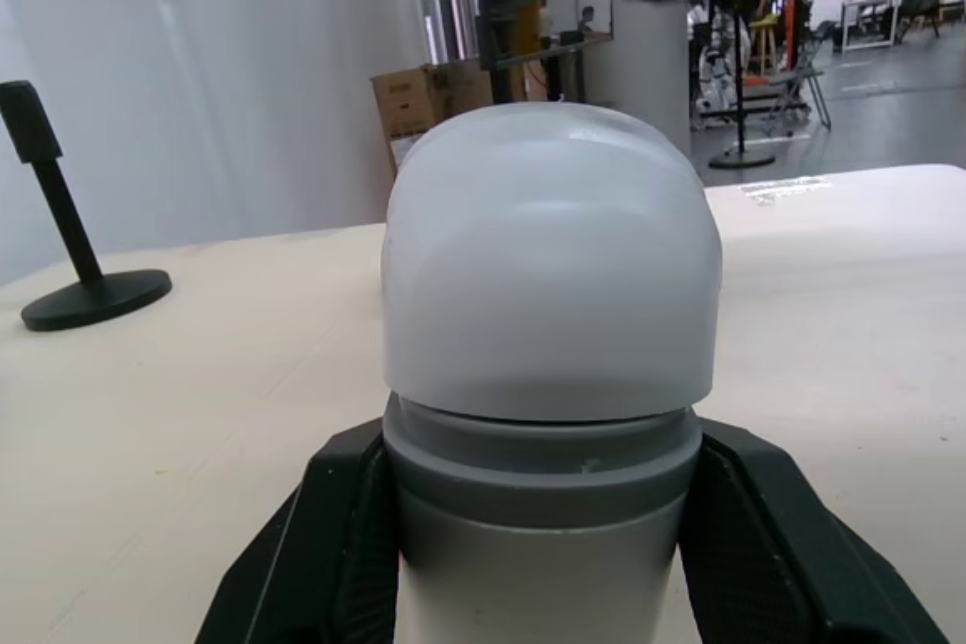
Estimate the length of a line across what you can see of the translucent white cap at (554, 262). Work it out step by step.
Actual size ~ 3.9 cm
Opposite edges: (382, 262), (719, 262)
Size in the image = 719 - 382 = 337 px
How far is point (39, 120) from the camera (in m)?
0.430
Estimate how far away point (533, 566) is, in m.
0.075
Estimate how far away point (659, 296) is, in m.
0.069
